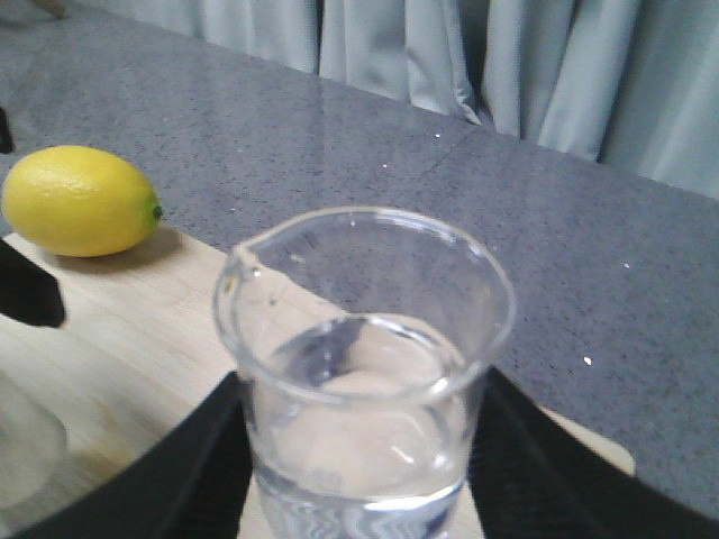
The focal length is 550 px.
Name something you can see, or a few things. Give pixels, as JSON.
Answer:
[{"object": "glass beaker", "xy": [365, 361]}]

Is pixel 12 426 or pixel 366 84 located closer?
pixel 12 426

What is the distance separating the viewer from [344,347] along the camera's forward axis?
0.13 meters

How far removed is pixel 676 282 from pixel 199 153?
0.39 m

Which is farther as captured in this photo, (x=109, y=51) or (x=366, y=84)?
(x=109, y=51)

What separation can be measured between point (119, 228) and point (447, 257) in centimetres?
24.5

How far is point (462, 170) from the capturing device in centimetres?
49.6

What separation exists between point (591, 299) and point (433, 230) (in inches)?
11.76

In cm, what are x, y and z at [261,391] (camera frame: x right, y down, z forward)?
(-1.7, 2.2, 9.0)

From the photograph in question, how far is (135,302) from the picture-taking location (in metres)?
0.31

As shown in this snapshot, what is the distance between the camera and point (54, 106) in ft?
1.76

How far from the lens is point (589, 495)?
0.07 m

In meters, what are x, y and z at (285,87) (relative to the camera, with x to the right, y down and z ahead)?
(-0.087, -0.191, 0.618)

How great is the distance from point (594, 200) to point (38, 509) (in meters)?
0.44

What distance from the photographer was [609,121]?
51.5 centimetres

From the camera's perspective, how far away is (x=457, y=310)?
0.15 meters

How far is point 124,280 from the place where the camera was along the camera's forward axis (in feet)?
1.05

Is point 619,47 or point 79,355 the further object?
point 619,47
